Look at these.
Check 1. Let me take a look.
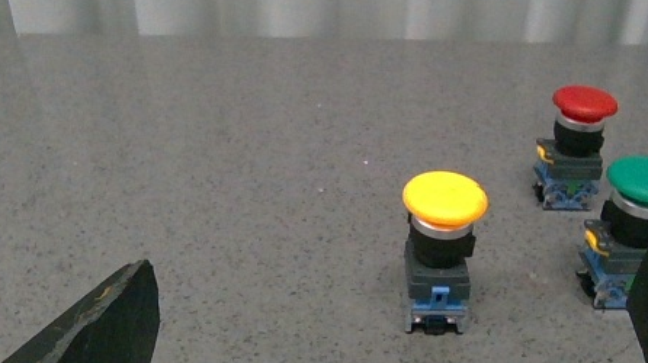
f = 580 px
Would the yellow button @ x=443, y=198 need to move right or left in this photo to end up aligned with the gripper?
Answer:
left
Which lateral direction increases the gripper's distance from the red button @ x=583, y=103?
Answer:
left
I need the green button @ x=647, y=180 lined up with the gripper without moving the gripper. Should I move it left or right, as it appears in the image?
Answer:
left
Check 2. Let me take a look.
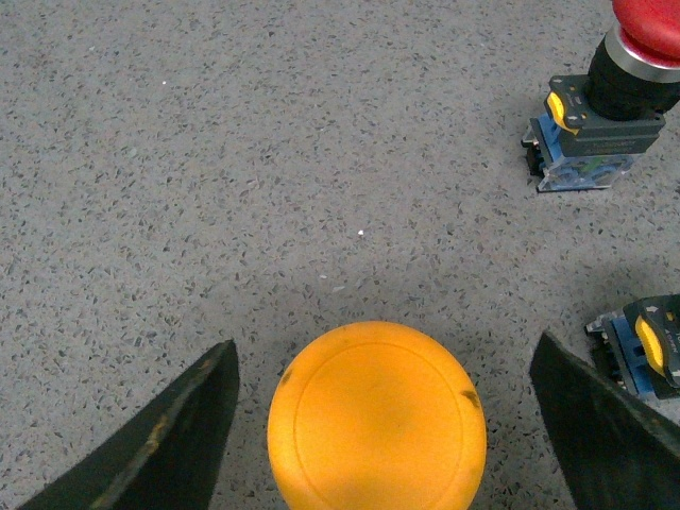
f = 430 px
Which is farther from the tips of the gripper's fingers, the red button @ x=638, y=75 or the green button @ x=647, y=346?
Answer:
red button
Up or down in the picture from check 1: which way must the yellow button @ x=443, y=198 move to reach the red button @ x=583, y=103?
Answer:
up
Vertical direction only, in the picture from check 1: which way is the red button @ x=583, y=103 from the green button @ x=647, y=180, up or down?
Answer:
up
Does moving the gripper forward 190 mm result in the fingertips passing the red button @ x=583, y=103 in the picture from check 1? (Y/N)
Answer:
N
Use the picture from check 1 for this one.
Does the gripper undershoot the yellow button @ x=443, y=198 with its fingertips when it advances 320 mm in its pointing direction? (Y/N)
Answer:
N
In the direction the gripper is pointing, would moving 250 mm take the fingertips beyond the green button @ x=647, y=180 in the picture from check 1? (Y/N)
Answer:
Y
